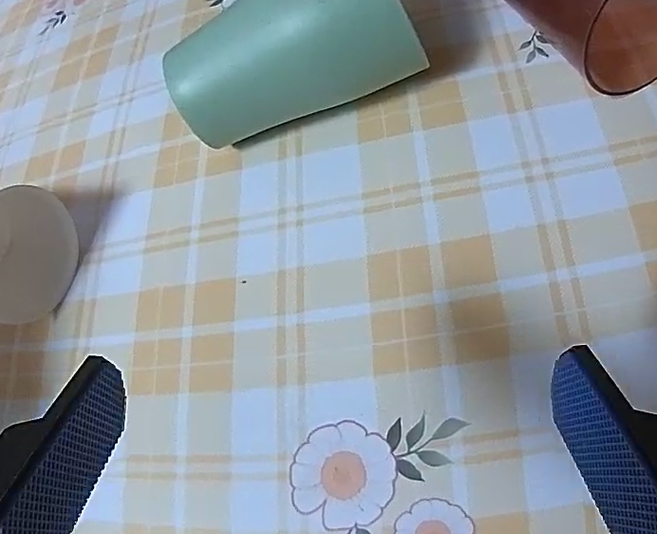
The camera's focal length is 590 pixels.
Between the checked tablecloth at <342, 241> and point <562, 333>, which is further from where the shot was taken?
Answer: The checked tablecloth at <342, 241>
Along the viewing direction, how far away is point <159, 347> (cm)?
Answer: 24.3 cm
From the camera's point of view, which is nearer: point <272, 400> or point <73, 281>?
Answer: Point <272, 400>
